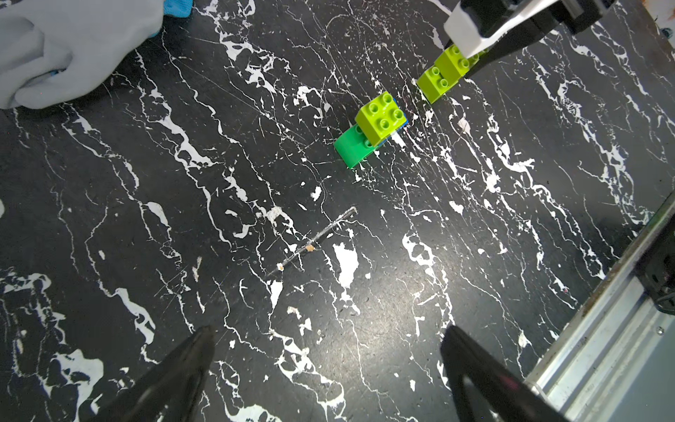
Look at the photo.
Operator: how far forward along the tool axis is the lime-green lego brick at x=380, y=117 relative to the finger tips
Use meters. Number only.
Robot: 0.155
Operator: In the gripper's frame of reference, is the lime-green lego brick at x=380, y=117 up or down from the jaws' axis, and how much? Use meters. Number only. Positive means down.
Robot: -0.060
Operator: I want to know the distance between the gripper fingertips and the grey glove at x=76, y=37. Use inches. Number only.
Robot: 11.9
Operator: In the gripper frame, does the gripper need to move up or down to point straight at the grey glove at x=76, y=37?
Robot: up
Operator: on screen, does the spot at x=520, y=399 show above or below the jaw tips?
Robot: below
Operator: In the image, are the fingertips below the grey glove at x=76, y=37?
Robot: yep
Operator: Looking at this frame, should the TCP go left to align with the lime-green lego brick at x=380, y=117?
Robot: nope
